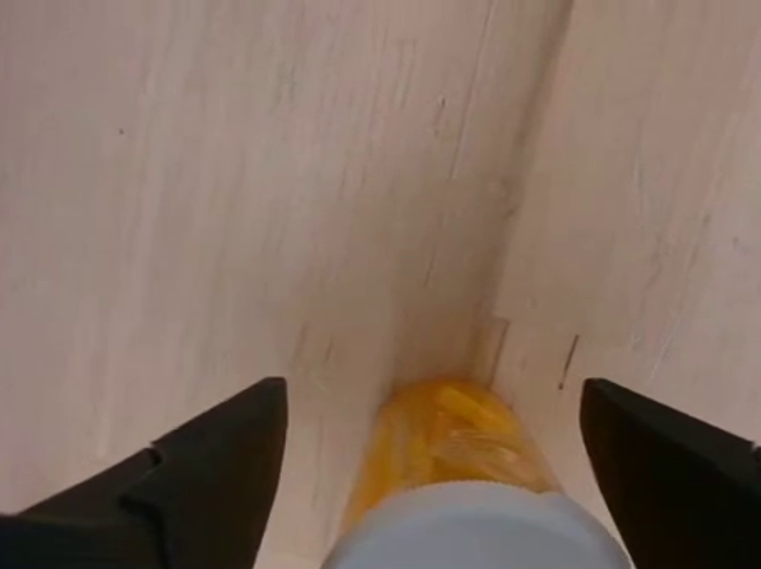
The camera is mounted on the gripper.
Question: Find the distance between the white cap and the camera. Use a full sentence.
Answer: The white cap is at a depth of 65 millimeters.

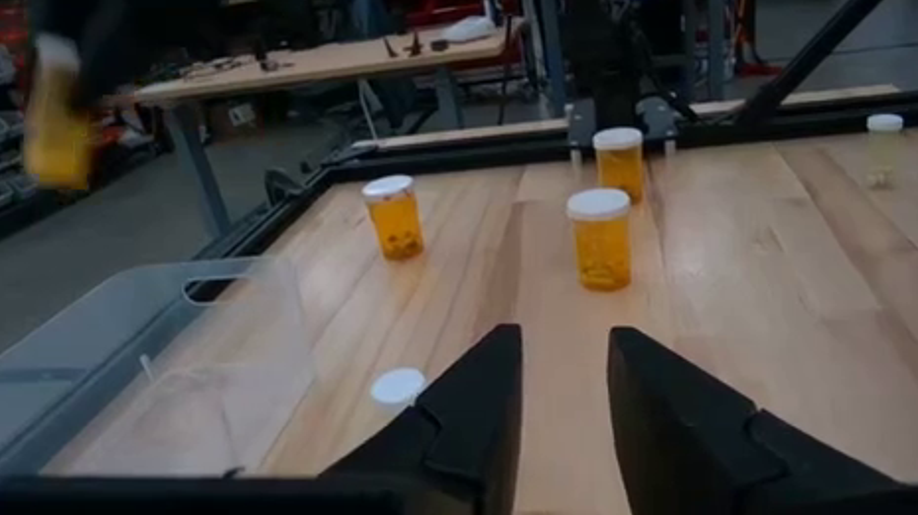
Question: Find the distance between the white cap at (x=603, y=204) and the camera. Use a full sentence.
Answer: The white cap at (x=603, y=204) is at a depth of 459 millimeters.

